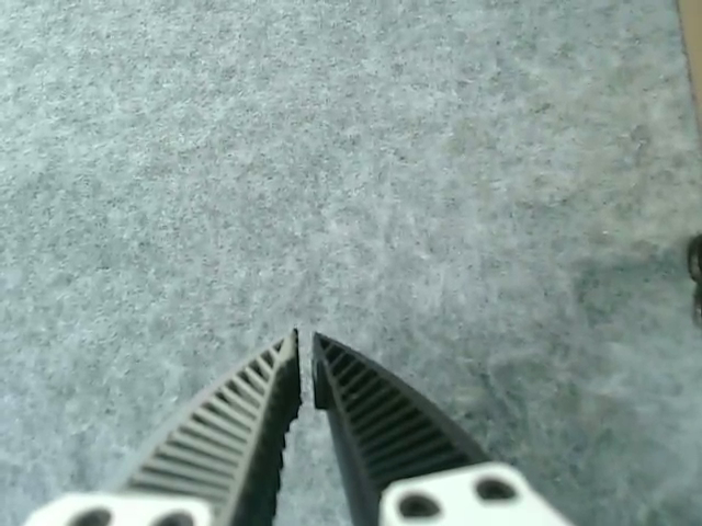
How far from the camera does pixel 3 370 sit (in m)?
0.221

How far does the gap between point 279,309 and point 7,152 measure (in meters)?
0.174

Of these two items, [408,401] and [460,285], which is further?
[460,285]

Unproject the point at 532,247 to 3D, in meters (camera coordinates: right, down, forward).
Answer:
(0.075, -0.009, 0.205)

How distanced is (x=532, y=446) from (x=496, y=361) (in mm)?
33

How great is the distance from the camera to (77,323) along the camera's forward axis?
0.223 meters

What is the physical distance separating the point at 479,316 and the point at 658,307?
0.067m

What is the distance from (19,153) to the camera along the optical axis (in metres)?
0.256

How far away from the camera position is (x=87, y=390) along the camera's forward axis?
21.3cm

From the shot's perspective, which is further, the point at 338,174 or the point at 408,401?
the point at 338,174

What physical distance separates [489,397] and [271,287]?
0.100 meters

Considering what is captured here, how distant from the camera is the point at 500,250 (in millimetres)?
206

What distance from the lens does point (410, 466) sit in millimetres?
83

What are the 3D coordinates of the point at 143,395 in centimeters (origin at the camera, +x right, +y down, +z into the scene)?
(-8.7, 5.3, 20.9)

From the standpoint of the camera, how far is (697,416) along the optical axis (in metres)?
0.178

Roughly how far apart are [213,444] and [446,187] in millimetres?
161

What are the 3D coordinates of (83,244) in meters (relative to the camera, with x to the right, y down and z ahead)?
(-0.126, -0.011, 0.235)

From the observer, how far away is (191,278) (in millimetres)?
221

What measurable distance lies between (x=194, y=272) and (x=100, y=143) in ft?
0.301

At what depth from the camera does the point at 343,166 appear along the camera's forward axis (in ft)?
0.748

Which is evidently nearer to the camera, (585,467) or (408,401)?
(408,401)
